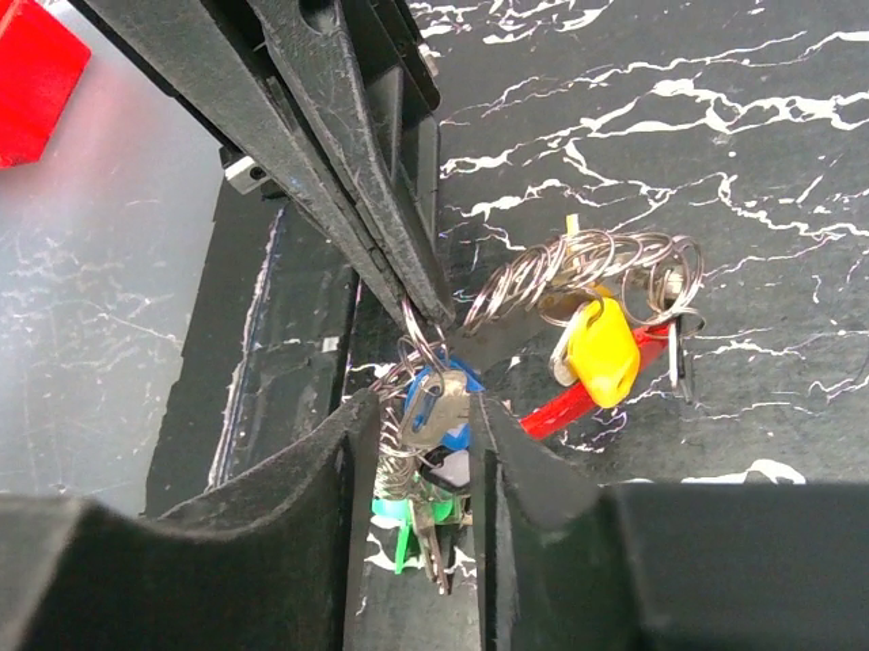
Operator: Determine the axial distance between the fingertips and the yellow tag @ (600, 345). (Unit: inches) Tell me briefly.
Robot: 0.7 inches in the pointing direction.
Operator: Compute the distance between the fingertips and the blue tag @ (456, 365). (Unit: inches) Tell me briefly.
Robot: About 0.9 inches.
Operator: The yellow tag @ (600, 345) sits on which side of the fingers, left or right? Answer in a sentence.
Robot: I'd say right.
